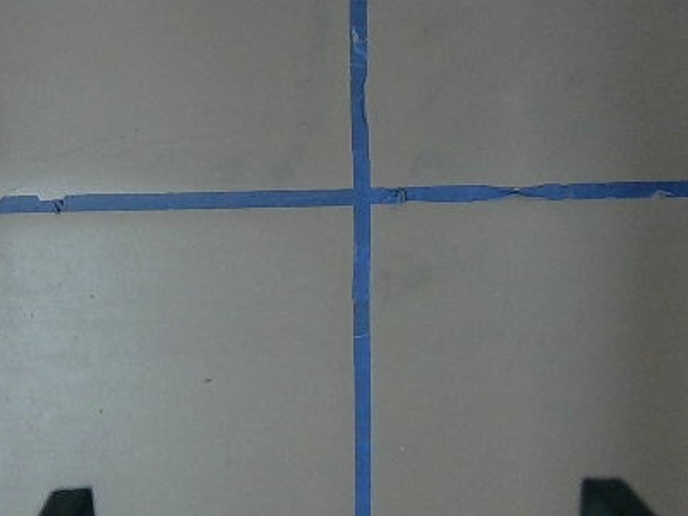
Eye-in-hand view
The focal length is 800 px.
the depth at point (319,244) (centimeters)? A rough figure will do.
Approximately 47 cm

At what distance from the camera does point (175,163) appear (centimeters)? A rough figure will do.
Approximately 46 cm

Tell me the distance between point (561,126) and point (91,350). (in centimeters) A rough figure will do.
Approximately 31 cm

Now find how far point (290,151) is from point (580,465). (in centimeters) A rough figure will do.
Approximately 26 cm

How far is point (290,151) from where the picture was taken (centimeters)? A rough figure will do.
Approximately 46 cm

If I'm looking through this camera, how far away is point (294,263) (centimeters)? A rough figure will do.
Approximately 47 cm

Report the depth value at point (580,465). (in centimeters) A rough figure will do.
Approximately 51 cm

